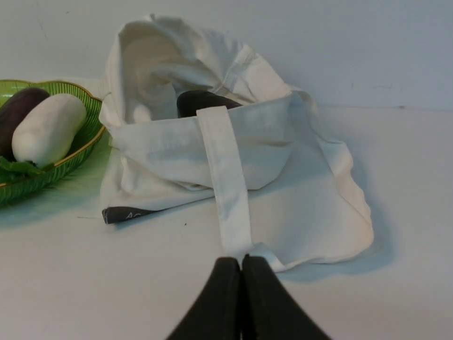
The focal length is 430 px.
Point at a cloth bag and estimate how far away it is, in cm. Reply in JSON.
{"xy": [216, 154], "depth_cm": 32.7}
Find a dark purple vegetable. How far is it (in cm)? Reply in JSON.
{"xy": [26, 99], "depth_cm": 44.2}
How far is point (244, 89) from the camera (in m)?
0.49
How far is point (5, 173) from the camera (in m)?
0.37
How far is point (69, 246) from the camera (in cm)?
33.5
